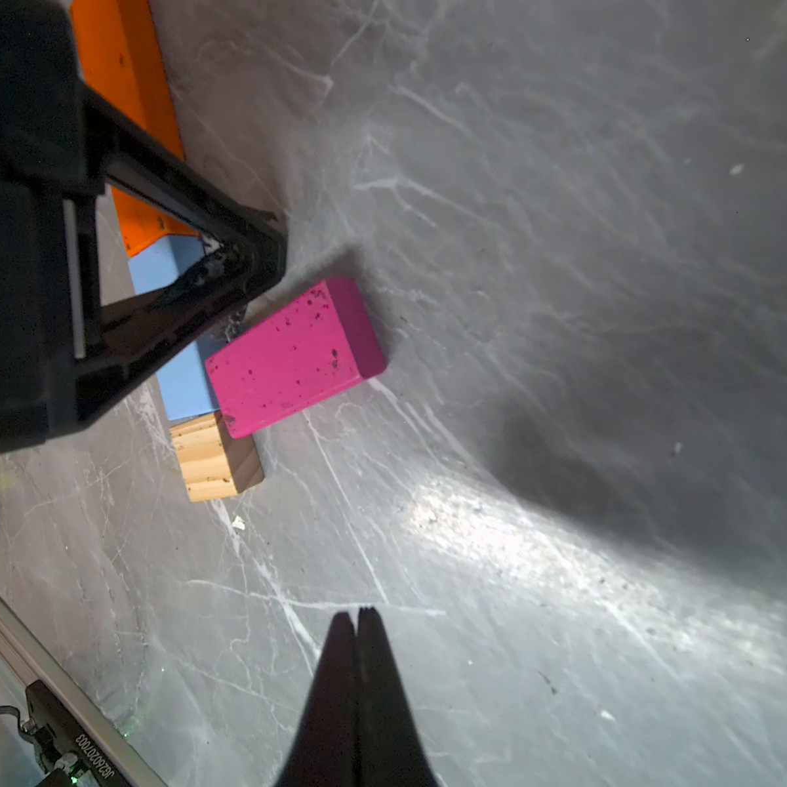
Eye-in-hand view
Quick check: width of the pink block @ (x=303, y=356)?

28mm

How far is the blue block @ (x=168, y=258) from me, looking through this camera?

156mm

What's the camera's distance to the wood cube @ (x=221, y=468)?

161mm

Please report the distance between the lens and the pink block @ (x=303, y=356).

130mm

